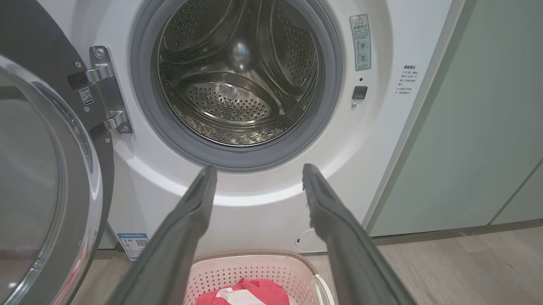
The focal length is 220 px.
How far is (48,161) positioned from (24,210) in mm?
69

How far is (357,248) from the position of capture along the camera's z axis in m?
0.07

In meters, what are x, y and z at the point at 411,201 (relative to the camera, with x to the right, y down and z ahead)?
(0.347, 0.120, 0.556)

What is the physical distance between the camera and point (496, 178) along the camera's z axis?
1.822 feet

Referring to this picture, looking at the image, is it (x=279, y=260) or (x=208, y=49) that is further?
(x=208, y=49)

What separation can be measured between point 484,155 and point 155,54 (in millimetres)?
695

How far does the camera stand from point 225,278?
20.51 inches

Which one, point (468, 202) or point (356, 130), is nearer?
point (356, 130)

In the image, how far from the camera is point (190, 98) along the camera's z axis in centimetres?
71.4

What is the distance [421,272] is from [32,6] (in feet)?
3.10

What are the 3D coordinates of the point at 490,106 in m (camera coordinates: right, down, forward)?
(0.424, -0.089, 0.418)

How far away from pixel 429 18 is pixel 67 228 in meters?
0.55

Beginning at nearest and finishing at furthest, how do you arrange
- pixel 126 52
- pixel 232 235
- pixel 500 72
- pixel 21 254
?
pixel 21 254, pixel 126 52, pixel 500 72, pixel 232 235

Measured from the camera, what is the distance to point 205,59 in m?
0.69

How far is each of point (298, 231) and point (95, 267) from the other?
578 mm

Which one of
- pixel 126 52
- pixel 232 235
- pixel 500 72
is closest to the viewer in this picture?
pixel 126 52

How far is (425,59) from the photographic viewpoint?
1.122 feet

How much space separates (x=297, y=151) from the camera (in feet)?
1.46

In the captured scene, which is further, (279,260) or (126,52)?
(279,260)

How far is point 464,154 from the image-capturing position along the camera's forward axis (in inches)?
19.08

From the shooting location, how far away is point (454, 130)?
0.44 m

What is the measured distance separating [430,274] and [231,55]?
0.88 metres

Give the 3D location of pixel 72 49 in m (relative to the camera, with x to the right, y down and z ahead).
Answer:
(-0.251, -0.130, 0.259)
